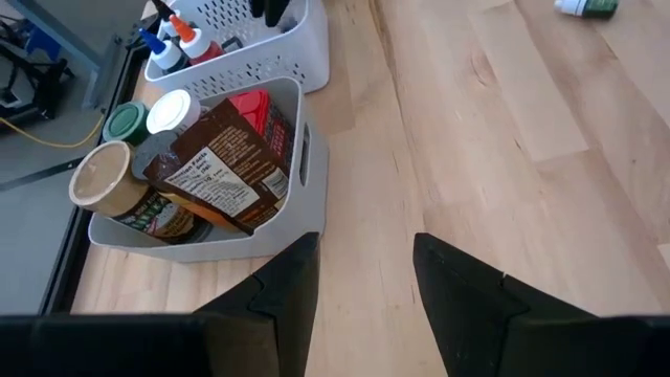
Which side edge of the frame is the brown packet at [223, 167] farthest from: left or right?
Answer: Right
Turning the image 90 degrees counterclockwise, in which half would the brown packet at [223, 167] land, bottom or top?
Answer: Bottom
